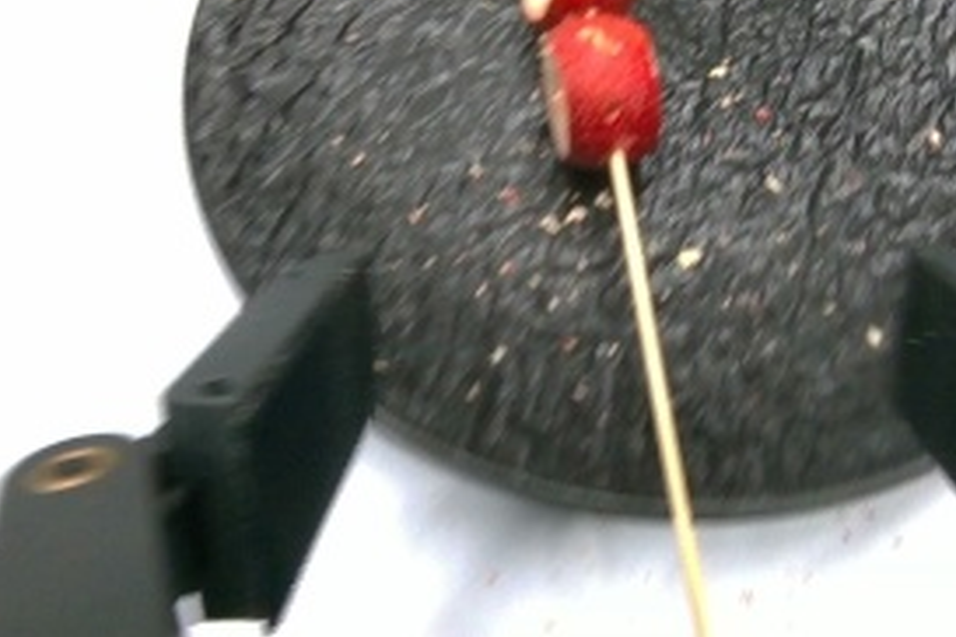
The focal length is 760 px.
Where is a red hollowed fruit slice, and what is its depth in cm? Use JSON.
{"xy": [600, 75], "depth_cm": 15.3}
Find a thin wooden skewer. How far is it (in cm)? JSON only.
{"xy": [670, 449], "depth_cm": 12.8}
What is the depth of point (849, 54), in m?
0.182
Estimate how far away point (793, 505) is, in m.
0.125
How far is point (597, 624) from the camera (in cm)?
13.8
